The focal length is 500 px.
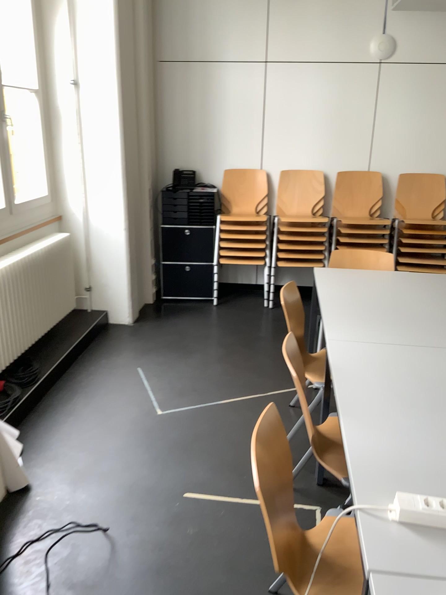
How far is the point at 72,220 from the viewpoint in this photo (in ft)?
12.9

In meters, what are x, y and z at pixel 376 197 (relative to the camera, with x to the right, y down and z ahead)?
(1.44, -0.87, 4.62)

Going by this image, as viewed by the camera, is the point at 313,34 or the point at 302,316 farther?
the point at 313,34

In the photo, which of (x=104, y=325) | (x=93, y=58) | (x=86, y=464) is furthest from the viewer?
(x=104, y=325)

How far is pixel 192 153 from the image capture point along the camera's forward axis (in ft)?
15.6

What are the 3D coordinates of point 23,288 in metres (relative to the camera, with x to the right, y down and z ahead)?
(-1.24, -0.02, 3.09)

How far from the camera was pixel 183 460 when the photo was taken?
2486 mm

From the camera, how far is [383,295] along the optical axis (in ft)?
8.99

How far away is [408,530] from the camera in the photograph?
1137mm

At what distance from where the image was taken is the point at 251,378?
3305 mm

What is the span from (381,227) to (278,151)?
1186 mm

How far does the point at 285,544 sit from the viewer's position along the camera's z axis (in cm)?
132

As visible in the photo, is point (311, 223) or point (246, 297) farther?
point (246, 297)

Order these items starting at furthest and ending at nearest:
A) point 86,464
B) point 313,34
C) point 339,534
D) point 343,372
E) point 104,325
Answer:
point 313,34 → point 104,325 → point 86,464 → point 343,372 → point 339,534

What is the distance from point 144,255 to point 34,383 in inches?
72.8

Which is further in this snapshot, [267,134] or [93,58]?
[267,134]

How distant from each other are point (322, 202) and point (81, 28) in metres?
2.48

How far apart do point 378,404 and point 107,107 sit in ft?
9.79

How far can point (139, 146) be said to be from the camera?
4336mm

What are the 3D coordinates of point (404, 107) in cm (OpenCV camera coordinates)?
(163, -165, 445)

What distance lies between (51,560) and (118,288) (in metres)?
2.40

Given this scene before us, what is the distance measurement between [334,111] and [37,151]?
261cm

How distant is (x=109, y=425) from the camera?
2.76 m
